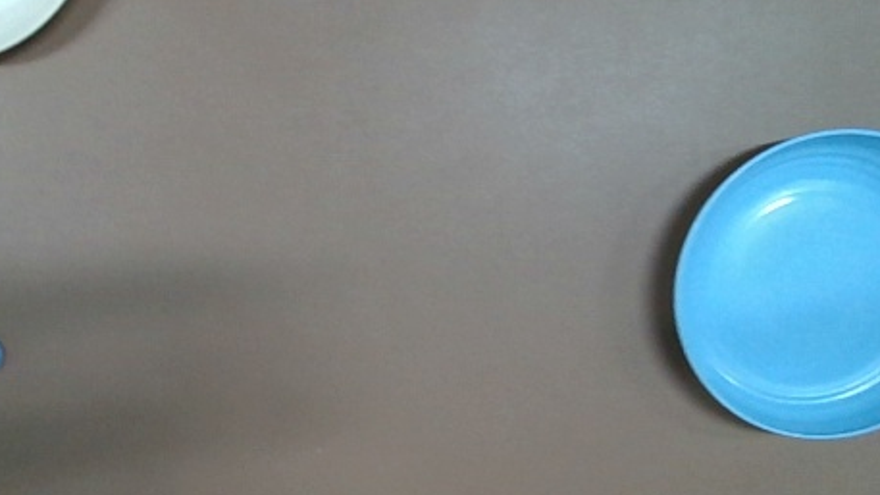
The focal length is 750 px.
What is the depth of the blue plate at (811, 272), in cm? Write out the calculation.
Real size ≈ 19.3 cm
Opposite edges: (809, 135), (809, 436)
Size in pixels = 436 - 135 = 301 px
Depth = focal length · real size / size in pixels = 750 · 19.3 / 301 = 48.1 cm
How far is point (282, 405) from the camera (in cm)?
51.0
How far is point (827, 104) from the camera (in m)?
0.472
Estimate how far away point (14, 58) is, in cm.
48.1
